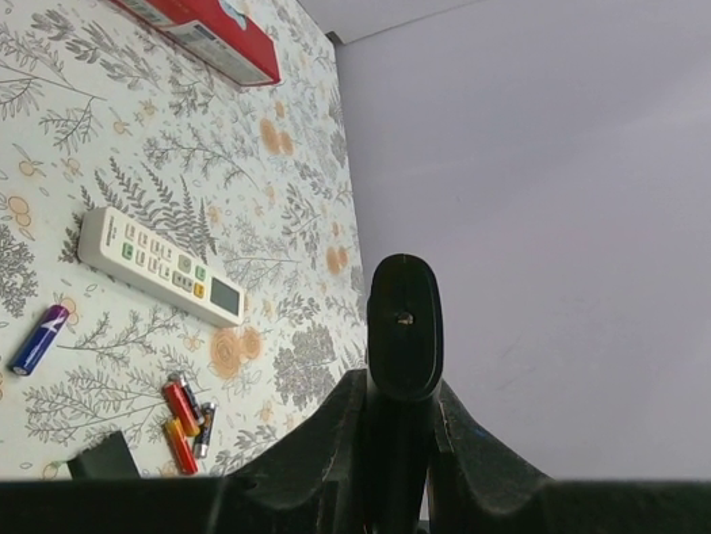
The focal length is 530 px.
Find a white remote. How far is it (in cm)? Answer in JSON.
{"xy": [118, 245], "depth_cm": 32.7}
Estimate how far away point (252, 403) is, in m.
0.48
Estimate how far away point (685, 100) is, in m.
0.74
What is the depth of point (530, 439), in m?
0.79
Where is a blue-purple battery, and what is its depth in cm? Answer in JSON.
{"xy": [37, 344], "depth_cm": 27.8}
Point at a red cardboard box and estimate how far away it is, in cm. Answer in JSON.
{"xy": [199, 19], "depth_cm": 40.6}
